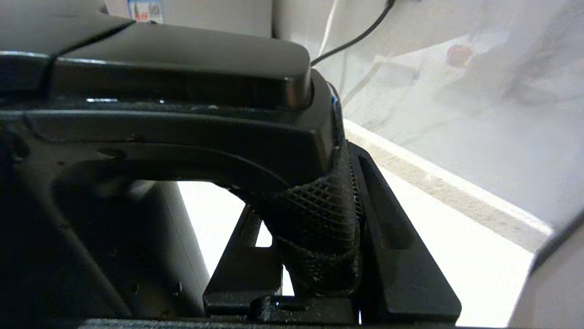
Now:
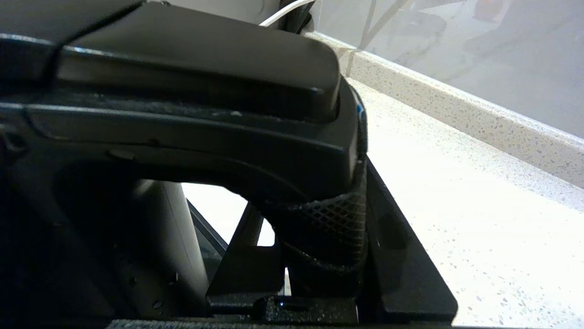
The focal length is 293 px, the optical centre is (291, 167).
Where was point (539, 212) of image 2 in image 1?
[463, 258]
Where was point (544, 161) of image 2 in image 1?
[475, 214]
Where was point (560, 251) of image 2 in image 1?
[471, 291]
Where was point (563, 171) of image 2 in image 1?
[488, 222]
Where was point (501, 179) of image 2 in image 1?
[439, 231]
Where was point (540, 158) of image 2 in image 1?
[472, 212]
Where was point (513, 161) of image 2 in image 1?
[452, 213]
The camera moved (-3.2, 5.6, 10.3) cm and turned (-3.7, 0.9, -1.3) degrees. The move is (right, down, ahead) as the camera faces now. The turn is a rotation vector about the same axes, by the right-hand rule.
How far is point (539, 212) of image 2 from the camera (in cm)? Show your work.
In image 1: (463, 258)
Lens distortion: too large to triangulate
Estimated depth ~ 29.1 cm
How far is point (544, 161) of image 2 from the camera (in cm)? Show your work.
In image 1: (475, 214)
Lens distortion: too large to triangulate
Estimated depth ~ 34.2 cm
